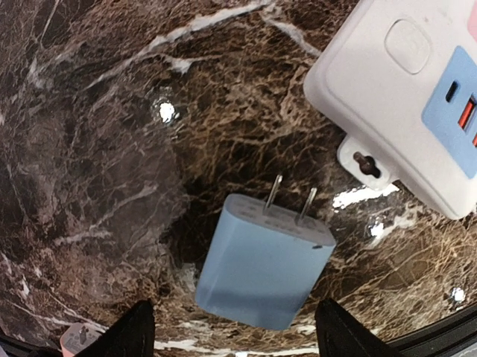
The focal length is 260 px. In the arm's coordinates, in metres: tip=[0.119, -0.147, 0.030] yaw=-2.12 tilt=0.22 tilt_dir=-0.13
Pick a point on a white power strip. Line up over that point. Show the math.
White power strip: pixel (393, 78)
Spot straight below the gripper: (238, 314)
Gap right in the picture ≈ 0.046 m
Gap up in the picture ≈ 0.087 m
Picture right, in the arm's axes = (cos(yaw), sin(yaw)) = (cos(-2.12), sin(-2.12)) = (-0.522, -0.853)
Picture up, in the arm's axes = (-sin(yaw), cos(yaw)) = (0.853, -0.522)
Move = gap right · picture right + gap up · picture up = 0.046 · (-0.522, -0.853) + 0.087 · (0.853, -0.522) = (0.050, -0.085) m
Target = tip + move = (0.119, -0.147) + (0.050, -0.085) = (0.169, -0.232) m
Length of the move = √(0.050² + (-0.085)²) = 0.099 m
Lined up before the move (within 0.02 m)? 0.099 ≥ 0.02, so no
